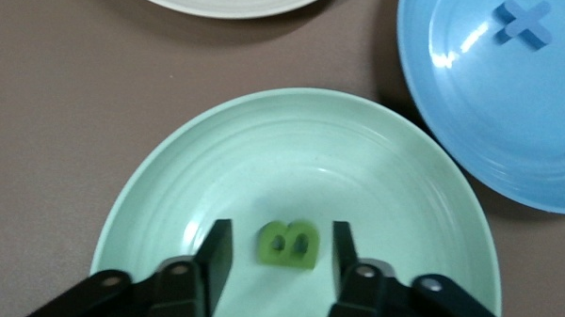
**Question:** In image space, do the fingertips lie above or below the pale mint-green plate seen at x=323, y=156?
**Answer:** In the image, the fingertips are below the pale mint-green plate seen at x=323, y=156.

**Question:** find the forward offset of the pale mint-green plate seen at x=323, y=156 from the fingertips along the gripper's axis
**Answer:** Around 4.4 cm to go.

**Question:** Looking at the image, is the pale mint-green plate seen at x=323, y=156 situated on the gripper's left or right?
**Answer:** Easy: right.

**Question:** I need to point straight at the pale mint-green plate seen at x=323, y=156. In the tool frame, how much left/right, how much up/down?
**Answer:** It's 2.1 cm right and 3.4 cm up in the gripper's frame.

